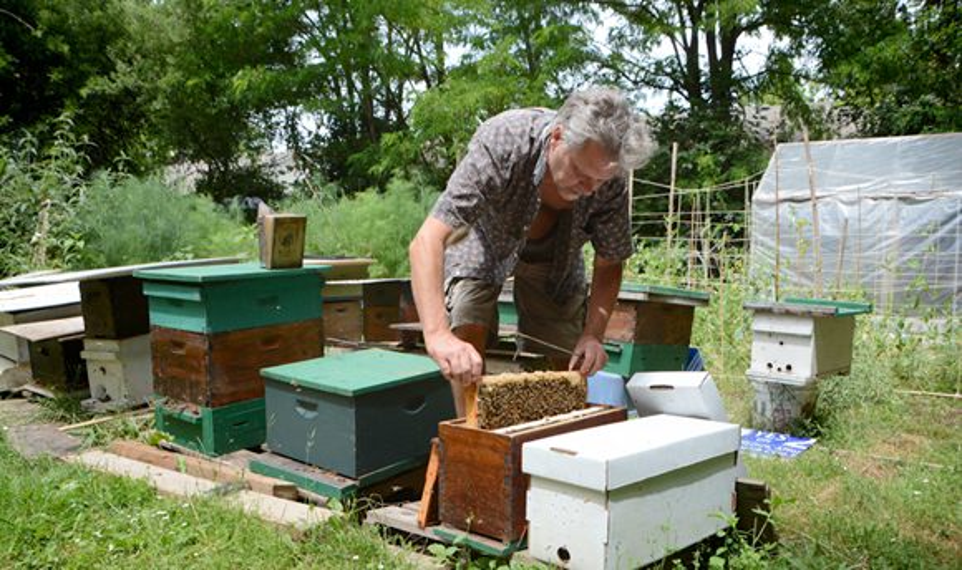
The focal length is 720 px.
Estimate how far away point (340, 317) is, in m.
5.090
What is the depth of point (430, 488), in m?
2.225
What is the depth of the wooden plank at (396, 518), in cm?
242.0
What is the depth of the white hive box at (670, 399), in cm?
243.8
